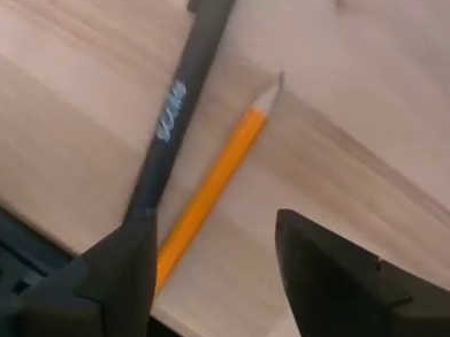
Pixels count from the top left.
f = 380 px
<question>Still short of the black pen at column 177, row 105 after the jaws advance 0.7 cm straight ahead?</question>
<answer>Yes.</answer>
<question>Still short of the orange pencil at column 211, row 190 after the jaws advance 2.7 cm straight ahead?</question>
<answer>No.</answer>
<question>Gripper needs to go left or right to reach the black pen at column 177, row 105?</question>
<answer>Left.</answer>
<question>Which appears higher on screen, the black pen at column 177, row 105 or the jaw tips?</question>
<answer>The black pen at column 177, row 105.</answer>
